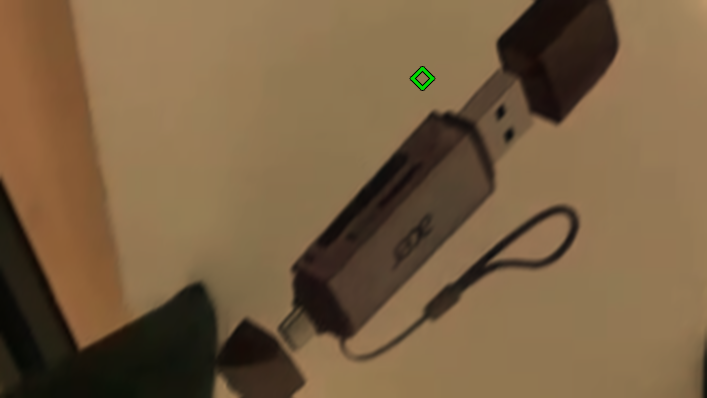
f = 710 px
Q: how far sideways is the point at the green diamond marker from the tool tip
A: 0.7 cm left
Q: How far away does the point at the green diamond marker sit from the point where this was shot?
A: 8.4 cm
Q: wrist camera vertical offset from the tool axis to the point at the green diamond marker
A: 4.1 cm up
